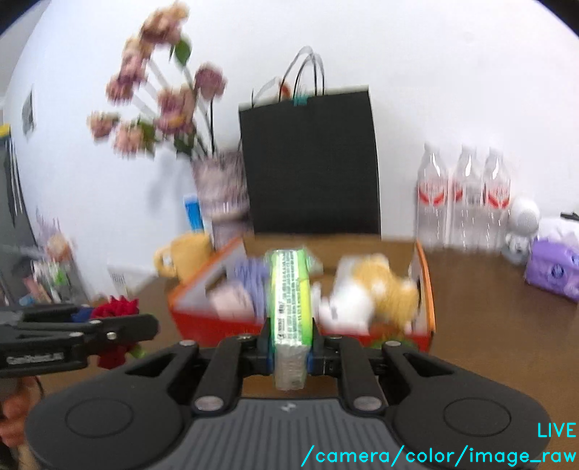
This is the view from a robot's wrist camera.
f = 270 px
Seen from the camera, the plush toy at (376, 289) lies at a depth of 30.8 centimetres.
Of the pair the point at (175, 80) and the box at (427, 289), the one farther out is the point at (175, 80).
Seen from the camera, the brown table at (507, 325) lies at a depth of 28.3 centimetres.
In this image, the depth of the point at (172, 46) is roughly 30.1 centimetres.
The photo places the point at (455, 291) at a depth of 38.1 centimetres.
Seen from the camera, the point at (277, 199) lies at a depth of 50.7 centimetres.
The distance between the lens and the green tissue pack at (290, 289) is 12.1 centimetres.
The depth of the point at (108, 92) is 40.9 centimetres.
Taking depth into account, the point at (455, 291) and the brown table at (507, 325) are 11.3 centimetres apart.
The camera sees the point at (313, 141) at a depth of 43.3 centimetres.
